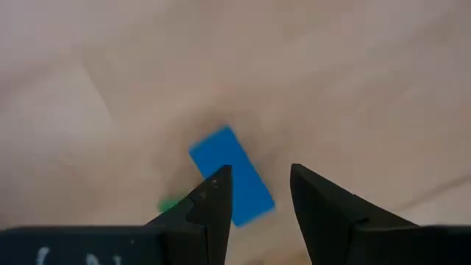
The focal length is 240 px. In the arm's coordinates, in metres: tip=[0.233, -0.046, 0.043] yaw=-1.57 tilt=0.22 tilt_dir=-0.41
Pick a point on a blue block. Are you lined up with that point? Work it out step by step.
Blue block: at (218, 151)
Going straight down, the gripper lands at: (249, 157)
Gap right in the picture ≈ -0.018 m
Gap up in the picture ≈ 0.004 m
Picture right, in the arm's axes = (cos(yaw), sin(yaw)) = (cos(-1.57), sin(-1.57)) = (0.001, -1.000)
Picture up, in the arm's axes = (-sin(yaw), cos(yaw)) = (1.000, 0.001)
Move = gap right * picture right + gap up * picture up = -0.018 * (0.001, -1.000) + 0.004 * (1.000, 0.001) = (0.004, 0.018) m
New position = tip + move = (0.233, -0.046) + (0.004, 0.018) = (0.237, -0.028) m
Length of the move = sqrt(0.004^2 + 0.018^2) = 0.018 m
Lined up (within 0.02 m)? 0.018 < 0.02, so yes
